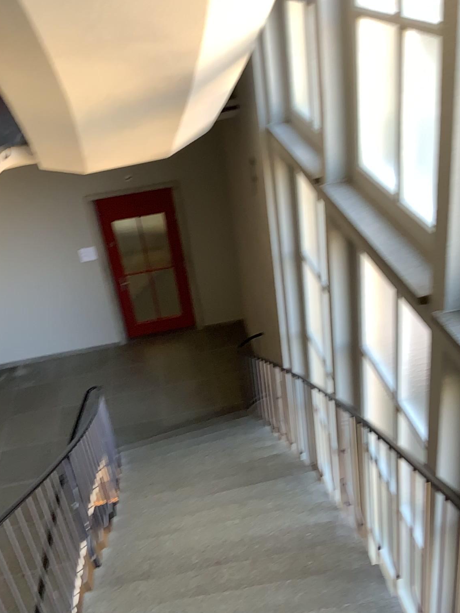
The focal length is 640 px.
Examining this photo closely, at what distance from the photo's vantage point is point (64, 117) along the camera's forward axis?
4.19 meters

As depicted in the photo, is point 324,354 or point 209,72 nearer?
point 209,72

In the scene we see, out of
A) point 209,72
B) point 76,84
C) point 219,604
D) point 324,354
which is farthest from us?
point 324,354

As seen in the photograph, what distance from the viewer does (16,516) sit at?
107 inches

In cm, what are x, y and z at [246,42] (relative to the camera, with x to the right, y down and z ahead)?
(9, -154, 373)

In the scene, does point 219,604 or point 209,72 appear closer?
point 219,604

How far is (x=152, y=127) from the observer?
4762 millimetres

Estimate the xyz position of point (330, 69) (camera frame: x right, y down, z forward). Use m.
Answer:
(0.59, -1.39, 3.75)

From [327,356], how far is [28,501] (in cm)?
248

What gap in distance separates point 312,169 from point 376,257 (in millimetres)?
1435

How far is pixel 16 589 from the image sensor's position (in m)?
2.57

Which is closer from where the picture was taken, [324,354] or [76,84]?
[76,84]

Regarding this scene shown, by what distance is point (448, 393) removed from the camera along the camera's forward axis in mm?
2813

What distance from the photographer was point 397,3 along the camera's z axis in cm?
288

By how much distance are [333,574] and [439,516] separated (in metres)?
0.79

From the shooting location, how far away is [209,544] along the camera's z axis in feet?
13.0

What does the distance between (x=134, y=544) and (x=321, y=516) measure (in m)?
1.22

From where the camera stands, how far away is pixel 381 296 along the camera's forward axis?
158 inches

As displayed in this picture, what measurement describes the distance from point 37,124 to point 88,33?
1.54 metres

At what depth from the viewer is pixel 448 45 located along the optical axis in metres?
2.10

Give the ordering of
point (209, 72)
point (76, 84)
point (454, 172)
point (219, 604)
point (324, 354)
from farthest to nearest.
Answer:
point (324, 354), point (209, 72), point (76, 84), point (219, 604), point (454, 172)

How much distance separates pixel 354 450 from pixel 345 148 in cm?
183

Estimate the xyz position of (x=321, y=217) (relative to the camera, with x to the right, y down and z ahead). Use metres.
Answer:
(0.62, -0.60, 4.34)
